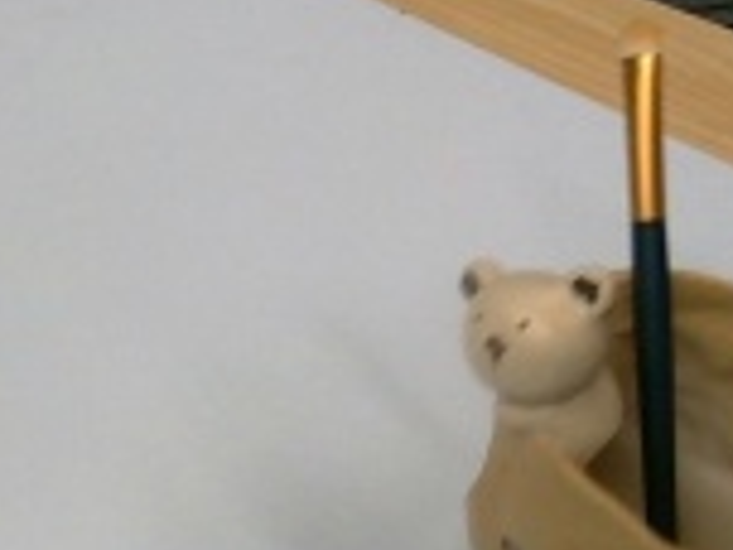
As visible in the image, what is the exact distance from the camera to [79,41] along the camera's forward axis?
47.3 cm

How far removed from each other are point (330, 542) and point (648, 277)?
114mm

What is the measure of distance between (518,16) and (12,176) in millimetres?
240

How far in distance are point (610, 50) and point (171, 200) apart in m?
0.20

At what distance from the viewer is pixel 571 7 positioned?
19.30 inches

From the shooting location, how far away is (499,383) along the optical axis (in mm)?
207

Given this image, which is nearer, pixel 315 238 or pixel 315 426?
pixel 315 426

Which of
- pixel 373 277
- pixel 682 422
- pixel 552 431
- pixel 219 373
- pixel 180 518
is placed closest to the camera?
pixel 552 431

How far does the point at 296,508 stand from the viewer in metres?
0.29

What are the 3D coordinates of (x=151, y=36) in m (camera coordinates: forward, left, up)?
(0.470, 0.099, 0.109)

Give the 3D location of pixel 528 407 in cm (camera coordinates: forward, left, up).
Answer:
(21.1, -3.1, -2.6)

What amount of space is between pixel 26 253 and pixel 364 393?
142mm

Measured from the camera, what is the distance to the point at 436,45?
17.53 inches

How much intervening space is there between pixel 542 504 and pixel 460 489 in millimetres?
79

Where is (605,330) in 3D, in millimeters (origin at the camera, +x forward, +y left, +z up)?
(204, -44, -10)

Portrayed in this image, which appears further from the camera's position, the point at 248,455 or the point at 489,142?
the point at 489,142

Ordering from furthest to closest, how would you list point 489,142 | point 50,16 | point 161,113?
point 50,16, point 161,113, point 489,142

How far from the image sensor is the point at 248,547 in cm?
28.6

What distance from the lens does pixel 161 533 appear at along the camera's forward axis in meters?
0.29

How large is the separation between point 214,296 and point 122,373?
0.137ft

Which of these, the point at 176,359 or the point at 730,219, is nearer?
the point at 176,359

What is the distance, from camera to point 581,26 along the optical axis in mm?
479

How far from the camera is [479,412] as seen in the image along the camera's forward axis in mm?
313
